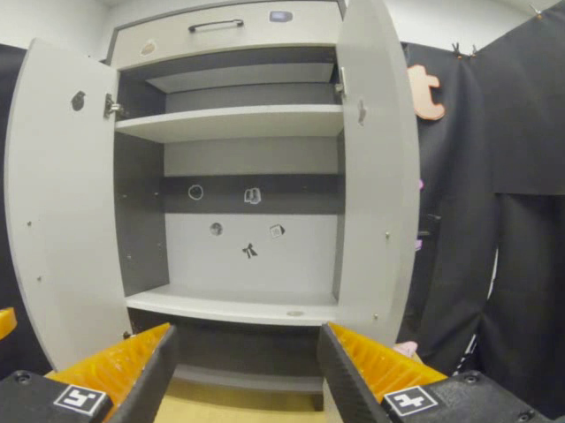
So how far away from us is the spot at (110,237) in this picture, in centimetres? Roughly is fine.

About 55 centimeters.

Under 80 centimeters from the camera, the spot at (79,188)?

Yes.

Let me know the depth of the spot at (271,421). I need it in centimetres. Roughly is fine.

About 57 centimeters.

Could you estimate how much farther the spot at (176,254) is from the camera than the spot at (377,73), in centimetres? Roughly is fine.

About 60 centimeters.

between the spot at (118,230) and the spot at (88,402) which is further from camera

The spot at (118,230).

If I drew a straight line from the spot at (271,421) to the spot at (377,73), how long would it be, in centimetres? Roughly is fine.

About 88 centimeters.

